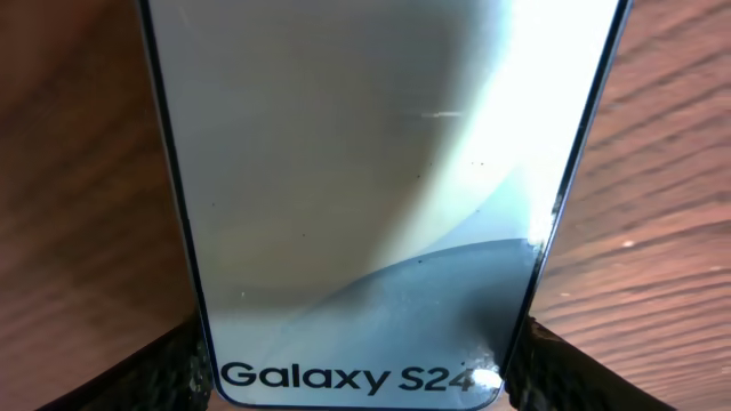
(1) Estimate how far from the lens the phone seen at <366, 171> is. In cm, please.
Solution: Depth: 6.6 cm.
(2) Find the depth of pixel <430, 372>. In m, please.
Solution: Maybe 0.087 m.
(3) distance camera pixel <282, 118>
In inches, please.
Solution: Pixel <282, 118> sits about 2.4 in away.
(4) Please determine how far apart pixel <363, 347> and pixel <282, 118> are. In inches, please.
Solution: Approximately 2.1 in.
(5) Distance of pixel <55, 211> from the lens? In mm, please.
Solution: It's 80 mm away.
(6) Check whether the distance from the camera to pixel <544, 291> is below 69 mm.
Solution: No
